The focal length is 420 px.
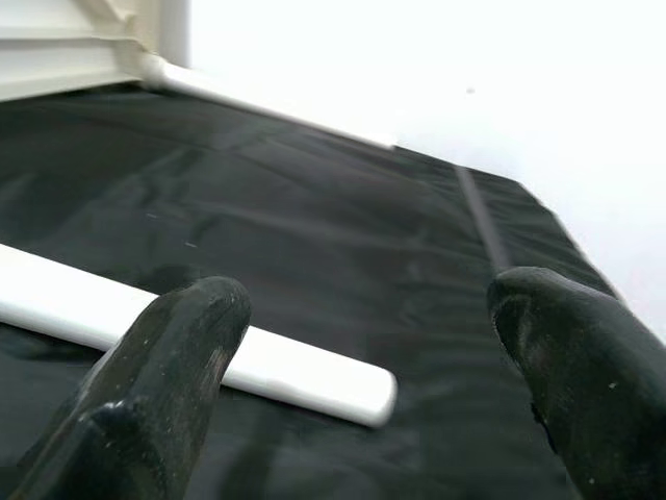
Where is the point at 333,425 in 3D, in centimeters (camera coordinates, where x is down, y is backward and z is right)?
(7.2, -16.9, 0.0)

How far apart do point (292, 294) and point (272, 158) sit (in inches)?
9.60

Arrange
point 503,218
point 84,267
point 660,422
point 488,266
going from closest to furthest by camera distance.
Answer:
point 660,422, point 84,267, point 488,266, point 503,218

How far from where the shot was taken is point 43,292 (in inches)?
7.15

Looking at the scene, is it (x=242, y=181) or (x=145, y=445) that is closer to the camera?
(x=145, y=445)

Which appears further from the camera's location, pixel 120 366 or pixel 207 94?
pixel 207 94

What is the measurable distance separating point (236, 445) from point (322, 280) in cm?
11.9

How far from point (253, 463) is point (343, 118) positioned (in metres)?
0.595

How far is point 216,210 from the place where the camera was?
302 millimetres

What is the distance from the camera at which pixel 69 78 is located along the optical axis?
482 mm

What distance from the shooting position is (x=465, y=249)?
1.192ft

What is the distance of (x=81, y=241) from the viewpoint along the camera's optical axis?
0.747ft

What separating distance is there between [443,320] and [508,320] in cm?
16.5

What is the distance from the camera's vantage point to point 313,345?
0.199 metres

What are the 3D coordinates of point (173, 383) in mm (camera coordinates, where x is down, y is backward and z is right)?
(20, -63, -24)

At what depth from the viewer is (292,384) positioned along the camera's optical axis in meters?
0.174

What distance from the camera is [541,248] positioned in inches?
16.45

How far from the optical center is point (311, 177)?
0.426 m

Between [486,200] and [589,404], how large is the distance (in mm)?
490

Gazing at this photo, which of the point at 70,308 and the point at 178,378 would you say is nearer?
the point at 178,378

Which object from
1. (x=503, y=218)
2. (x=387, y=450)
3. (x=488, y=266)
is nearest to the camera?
(x=387, y=450)

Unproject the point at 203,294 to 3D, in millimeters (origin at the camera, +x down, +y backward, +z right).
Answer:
(9, -80, -25)
